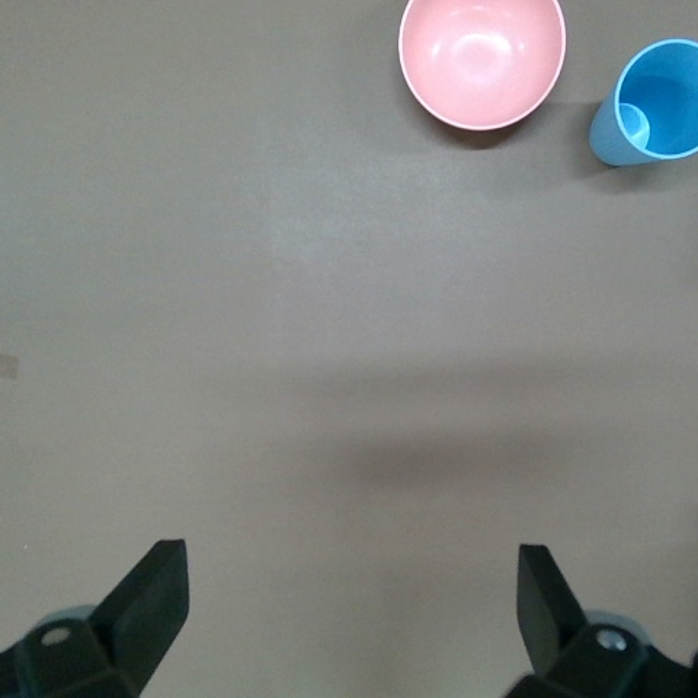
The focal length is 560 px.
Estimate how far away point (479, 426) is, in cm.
55.3
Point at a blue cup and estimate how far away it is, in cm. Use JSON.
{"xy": [668, 108], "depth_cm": 46.9}
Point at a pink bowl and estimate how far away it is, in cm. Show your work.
Location: (480, 58)
Opposite edges: (402, 65), (562, 65)
Size in pixels = 562 − 402 = 160 px
Physical size ≈ 13.1 cm
Depth = focal length × physical size / size in pixels = 560 × 13.1 / 160 = 45.9 cm
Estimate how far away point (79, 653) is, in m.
0.101
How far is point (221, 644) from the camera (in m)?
0.596
